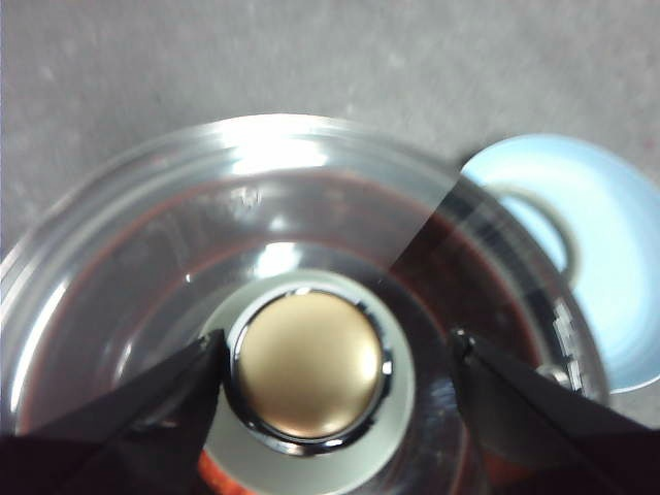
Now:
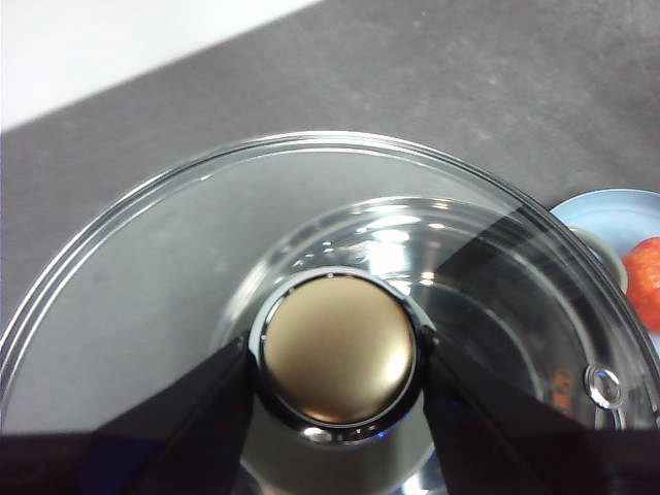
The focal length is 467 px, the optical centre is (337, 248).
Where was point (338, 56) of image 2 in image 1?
out of view
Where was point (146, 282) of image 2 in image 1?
out of view
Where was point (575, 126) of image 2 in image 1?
[498, 59]
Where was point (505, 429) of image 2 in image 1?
on the gripper
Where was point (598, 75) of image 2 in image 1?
[524, 2]
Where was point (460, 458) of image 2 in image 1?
on the gripper
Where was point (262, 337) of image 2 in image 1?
moved
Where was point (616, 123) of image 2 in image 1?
[541, 60]
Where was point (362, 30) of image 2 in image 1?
out of view
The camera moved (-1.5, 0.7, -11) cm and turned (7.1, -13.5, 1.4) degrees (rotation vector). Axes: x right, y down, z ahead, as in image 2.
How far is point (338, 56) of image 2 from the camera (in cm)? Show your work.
Match in image 1: out of view, so can't triangulate
Estimated depth ~ 63.5 cm
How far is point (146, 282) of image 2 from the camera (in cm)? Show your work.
Match in image 1: out of view, so can't triangulate
Estimated depth ~ 16.5 cm
